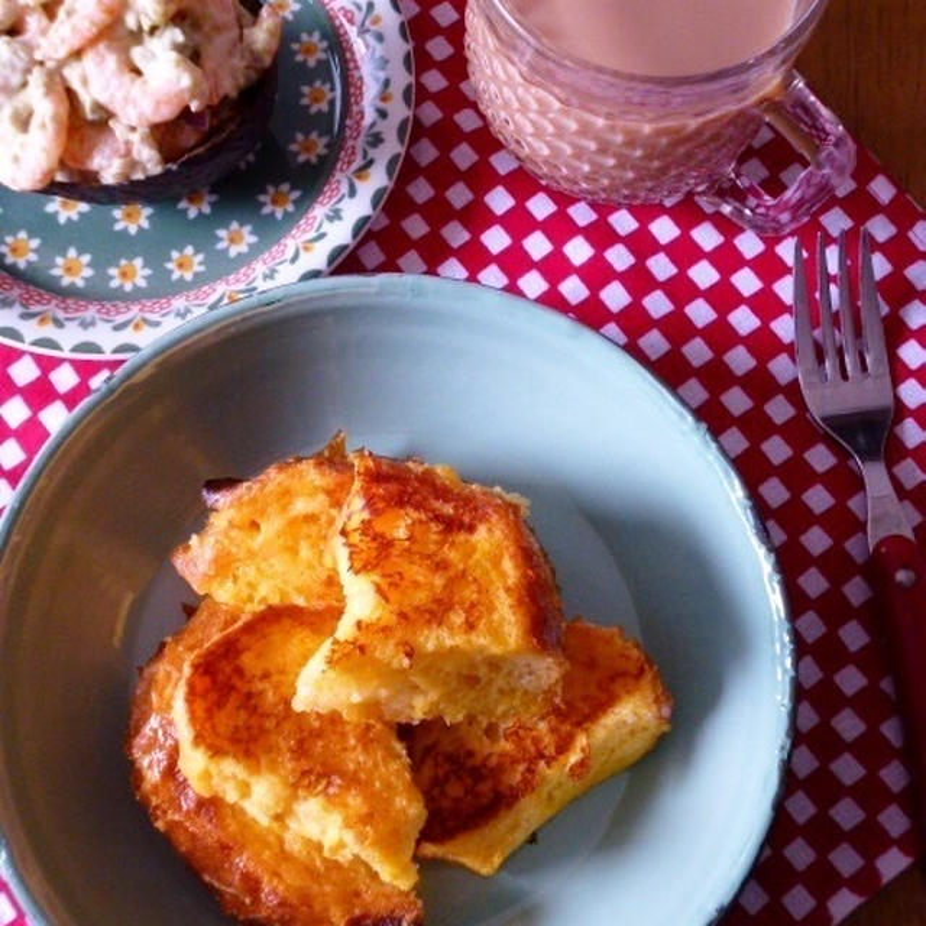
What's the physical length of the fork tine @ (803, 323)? 1.6in.
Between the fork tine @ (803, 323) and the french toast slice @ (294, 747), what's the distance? 7.5in.
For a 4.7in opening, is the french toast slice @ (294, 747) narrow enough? Yes.
